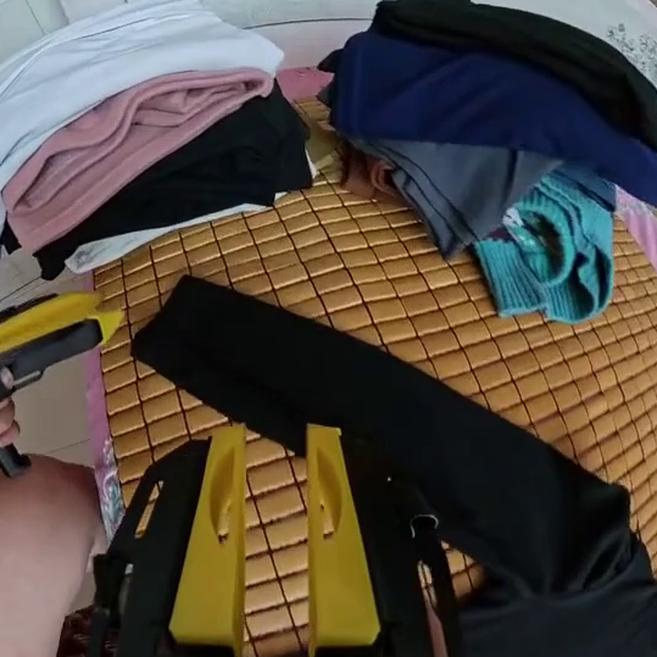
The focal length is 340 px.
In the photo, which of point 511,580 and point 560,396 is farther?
point 560,396

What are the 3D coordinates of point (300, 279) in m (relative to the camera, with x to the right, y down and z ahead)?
(-0.027, -0.049, 0.345)

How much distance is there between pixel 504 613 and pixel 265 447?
249mm

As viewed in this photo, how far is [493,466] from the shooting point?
26.1 centimetres

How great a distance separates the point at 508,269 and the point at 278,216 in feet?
0.842

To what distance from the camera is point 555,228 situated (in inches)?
12.29

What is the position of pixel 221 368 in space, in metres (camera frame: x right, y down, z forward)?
(-0.093, 0.033, 0.288)

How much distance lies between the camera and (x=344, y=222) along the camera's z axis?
38.8 cm

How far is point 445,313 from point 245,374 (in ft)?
0.660

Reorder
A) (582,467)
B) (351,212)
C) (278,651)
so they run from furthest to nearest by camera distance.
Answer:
(351,212) > (582,467) > (278,651)

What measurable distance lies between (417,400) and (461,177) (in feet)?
0.702

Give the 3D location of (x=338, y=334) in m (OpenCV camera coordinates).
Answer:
(0.009, 0.005, 0.310)

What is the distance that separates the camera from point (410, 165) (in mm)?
317

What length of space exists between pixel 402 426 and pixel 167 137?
29.5 cm

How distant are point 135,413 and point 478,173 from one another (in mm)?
384

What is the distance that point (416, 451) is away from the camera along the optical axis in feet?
0.863

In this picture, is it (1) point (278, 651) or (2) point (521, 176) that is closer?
(1) point (278, 651)

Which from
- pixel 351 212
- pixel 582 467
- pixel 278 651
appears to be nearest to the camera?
pixel 278 651

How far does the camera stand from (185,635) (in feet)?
0.135

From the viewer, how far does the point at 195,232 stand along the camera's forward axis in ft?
1.231

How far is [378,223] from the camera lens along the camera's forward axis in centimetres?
39.1

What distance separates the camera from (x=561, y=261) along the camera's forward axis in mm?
320

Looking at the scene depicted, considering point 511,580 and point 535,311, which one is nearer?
point 511,580
